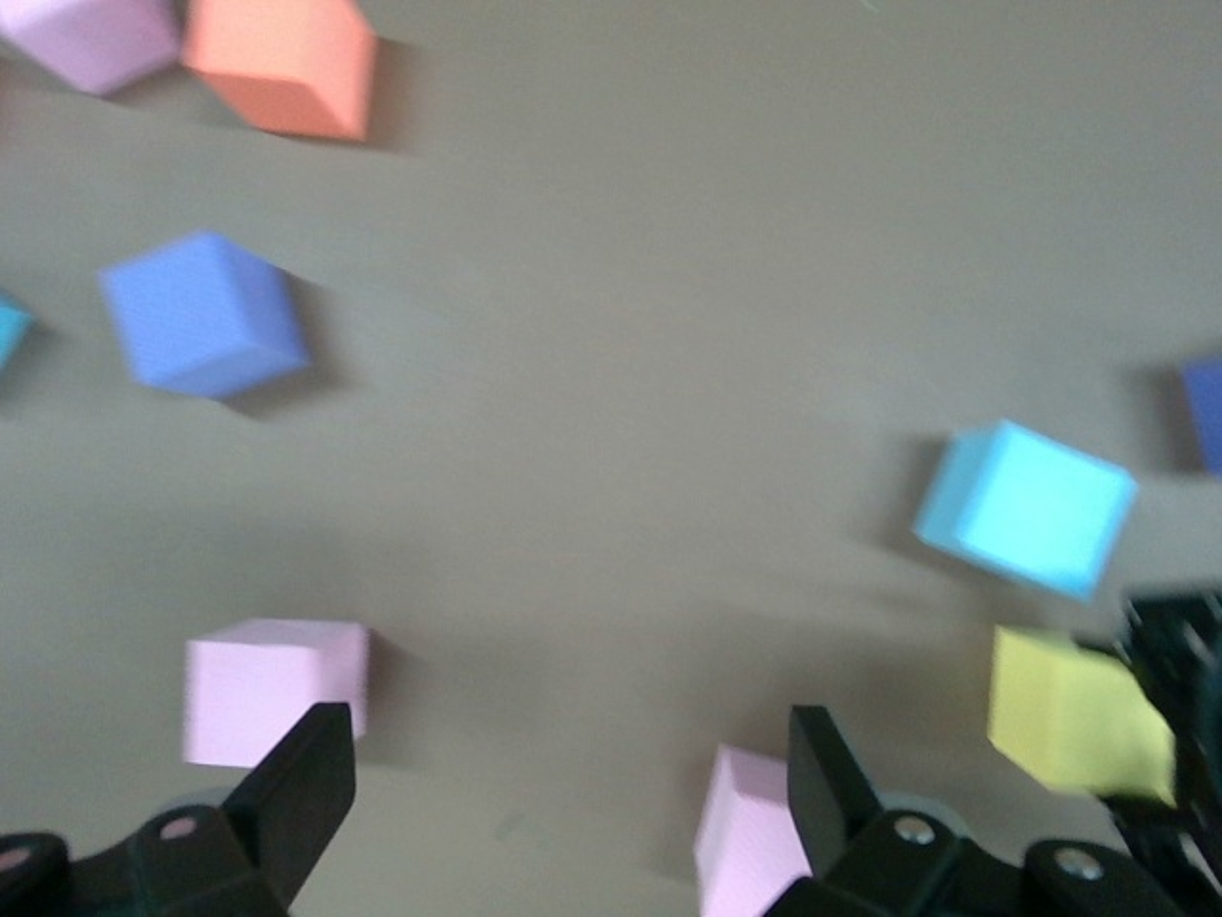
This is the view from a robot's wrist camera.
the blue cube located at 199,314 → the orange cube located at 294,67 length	12.9 cm
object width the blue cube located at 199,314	8.8 cm
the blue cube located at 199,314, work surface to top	6.0 cm
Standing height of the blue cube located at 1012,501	6.2 cm
